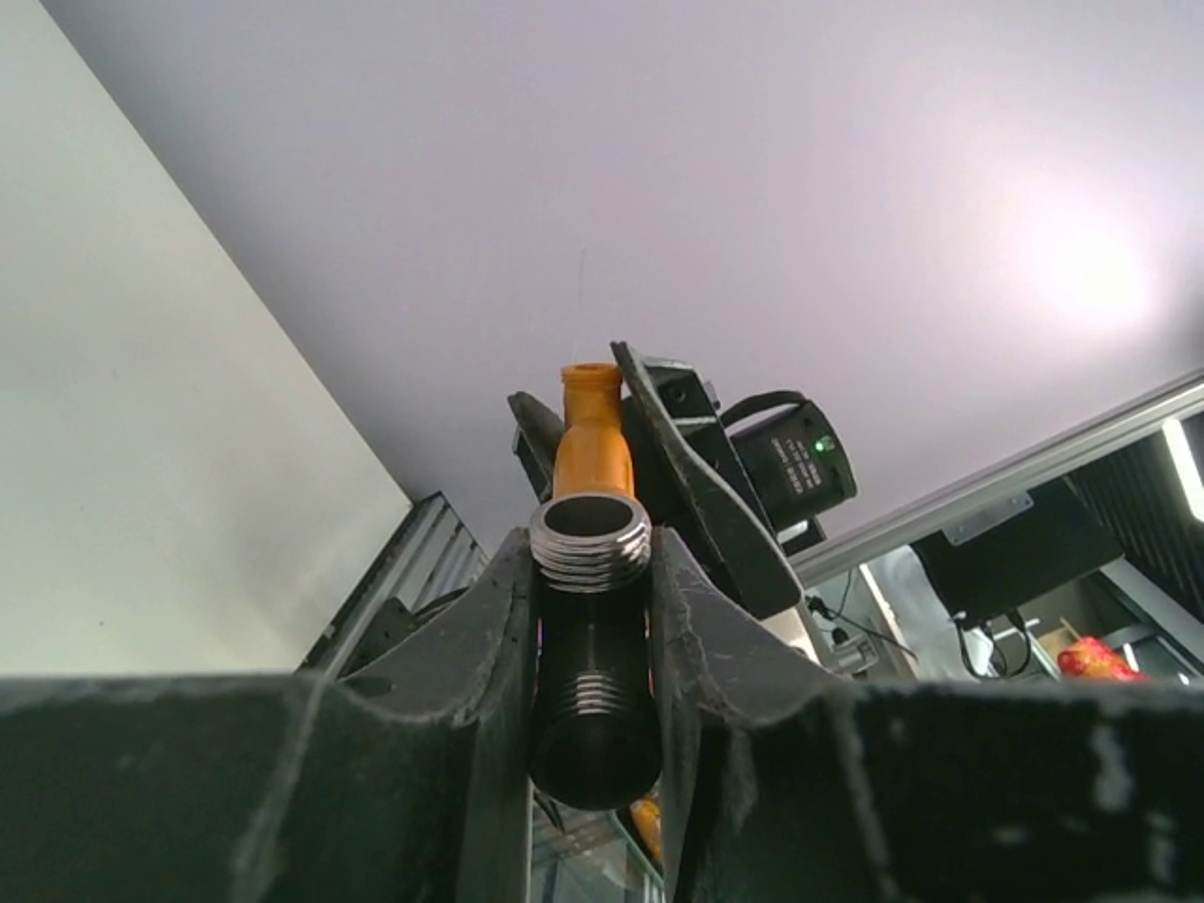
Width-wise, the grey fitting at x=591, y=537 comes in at 2.1 centimetres.
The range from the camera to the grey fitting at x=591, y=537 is 12.7 centimetres.
